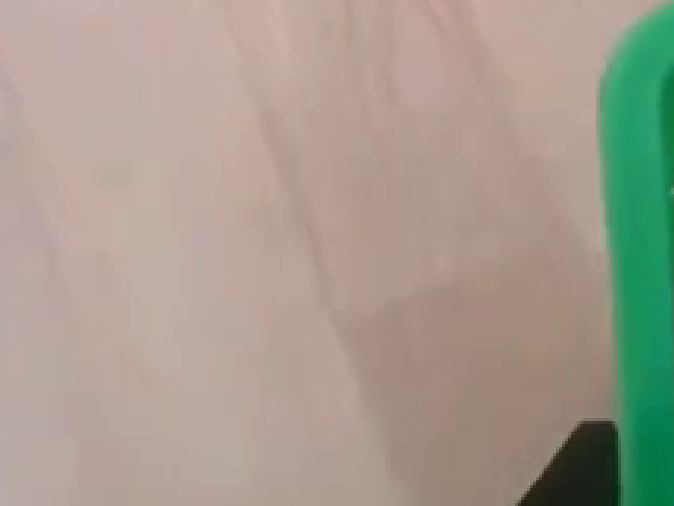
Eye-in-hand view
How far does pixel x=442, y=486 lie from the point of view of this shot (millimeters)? 164
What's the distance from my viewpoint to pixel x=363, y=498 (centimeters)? 16.8
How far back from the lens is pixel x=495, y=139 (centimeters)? 18.2
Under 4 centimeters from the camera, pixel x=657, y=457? No.
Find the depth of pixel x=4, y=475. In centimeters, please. 19.0
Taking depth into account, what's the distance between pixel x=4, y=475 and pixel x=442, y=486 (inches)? 3.2
